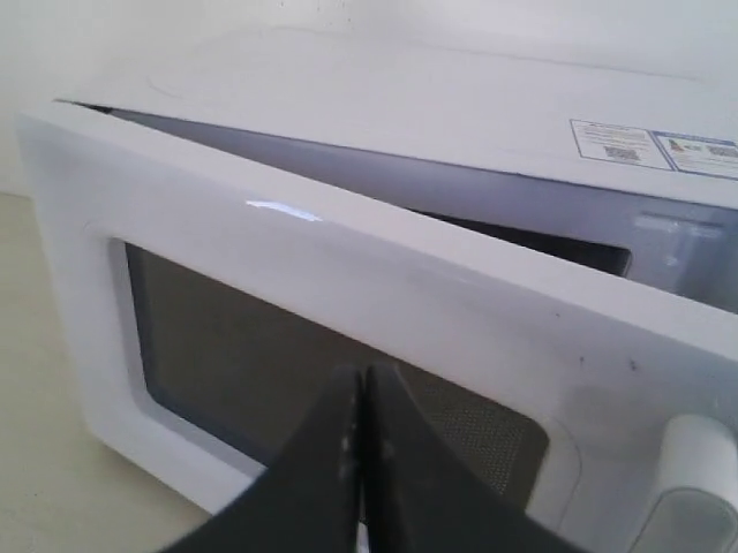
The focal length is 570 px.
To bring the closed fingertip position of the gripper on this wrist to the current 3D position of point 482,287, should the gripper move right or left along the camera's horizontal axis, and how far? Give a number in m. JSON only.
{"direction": "right", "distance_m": 0.041}

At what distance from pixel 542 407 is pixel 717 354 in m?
0.061

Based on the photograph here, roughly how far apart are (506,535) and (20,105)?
0.762 m

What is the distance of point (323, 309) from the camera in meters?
0.245

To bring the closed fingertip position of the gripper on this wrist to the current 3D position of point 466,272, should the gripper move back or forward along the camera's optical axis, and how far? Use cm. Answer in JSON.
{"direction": "forward", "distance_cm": 7.8}

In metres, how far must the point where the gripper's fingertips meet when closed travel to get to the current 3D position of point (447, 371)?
0.108

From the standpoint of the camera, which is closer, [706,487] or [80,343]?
[706,487]

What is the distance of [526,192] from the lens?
277mm

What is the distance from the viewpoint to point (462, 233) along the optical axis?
0.215 metres

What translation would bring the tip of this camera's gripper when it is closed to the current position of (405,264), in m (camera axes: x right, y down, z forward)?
(0.015, -0.028, 0.091)

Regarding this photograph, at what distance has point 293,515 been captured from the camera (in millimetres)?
66

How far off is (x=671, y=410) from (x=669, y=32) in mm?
423

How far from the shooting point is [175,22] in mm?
576

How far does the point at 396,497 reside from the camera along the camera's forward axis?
0.235ft

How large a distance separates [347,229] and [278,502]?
15.7cm

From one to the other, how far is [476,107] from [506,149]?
0.228ft

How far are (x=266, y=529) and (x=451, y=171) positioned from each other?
0.778 feet

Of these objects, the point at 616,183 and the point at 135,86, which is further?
the point at 135,86

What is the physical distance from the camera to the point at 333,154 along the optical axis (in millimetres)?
295

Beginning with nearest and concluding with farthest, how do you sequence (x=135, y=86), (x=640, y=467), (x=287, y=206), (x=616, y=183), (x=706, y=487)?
1. (x=706, y=487)
2. (x=640, y=467)
3. (x=287, y=206)
4. (x=616, y=183)
5. (x=135, y=86)

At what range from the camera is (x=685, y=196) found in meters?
0.260

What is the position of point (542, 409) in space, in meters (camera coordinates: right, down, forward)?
(0.063, 0.056, 0.204)

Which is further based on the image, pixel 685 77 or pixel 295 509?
pixel 685 77

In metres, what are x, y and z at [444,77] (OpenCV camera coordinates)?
(0.056, -0.127, 0.414)

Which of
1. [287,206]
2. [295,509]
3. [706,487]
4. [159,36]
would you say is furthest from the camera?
[159,36]

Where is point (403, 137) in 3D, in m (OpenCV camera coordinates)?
(0.019, -0.061, 0.300)

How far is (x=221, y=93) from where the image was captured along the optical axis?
33.9 cm
